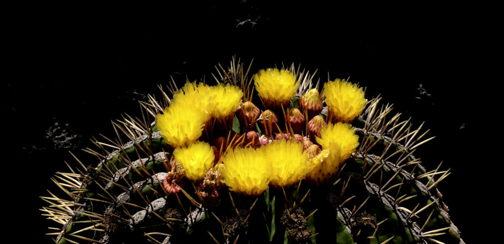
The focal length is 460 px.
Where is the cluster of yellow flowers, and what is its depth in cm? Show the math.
Location: (267, 152)
Endpoints: (162, 134), (354, 132)
Apparent size = √((354 − 162)² + (134 − 132)²) = 192 px
Real size ≈ 16.5 cm
Distance = focal length × real size ÷ apparent size = 460 × 16.5 ÷ 192 = 39.5 cm
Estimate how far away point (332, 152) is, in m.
0.381
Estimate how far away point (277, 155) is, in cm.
37.0
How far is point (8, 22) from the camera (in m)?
0.558
